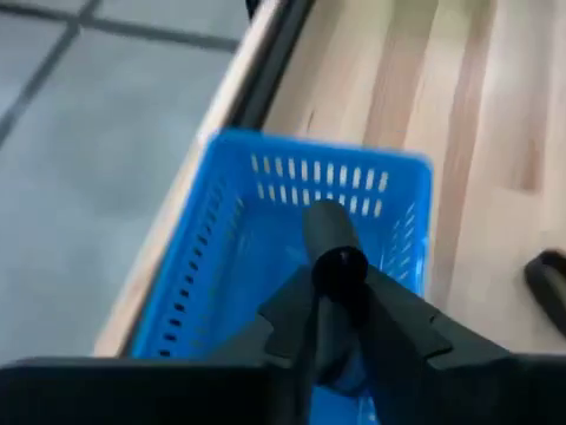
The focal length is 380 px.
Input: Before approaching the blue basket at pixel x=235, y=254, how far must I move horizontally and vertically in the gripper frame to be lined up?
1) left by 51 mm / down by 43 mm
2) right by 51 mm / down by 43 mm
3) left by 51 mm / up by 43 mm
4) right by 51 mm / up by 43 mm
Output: 1)
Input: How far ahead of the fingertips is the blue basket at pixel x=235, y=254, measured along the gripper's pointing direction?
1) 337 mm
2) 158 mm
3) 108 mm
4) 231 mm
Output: 3)
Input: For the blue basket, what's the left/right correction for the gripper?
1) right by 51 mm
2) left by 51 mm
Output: 2)
